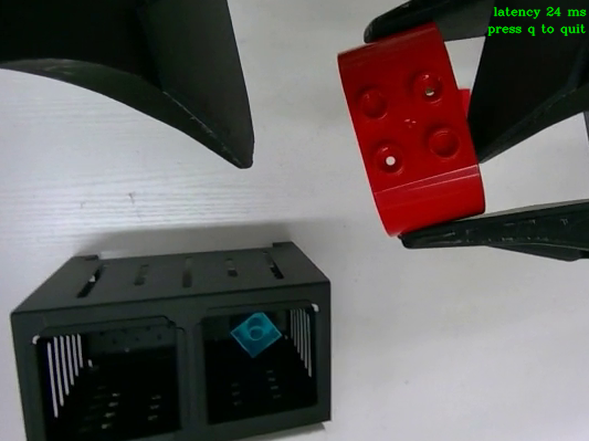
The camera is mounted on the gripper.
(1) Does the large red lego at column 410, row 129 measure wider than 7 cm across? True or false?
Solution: False
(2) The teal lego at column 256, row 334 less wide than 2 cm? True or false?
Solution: False
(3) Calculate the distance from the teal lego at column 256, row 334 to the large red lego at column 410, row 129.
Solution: Approximately 30.0 cm
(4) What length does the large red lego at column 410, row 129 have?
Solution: Approximately 5.8 cm
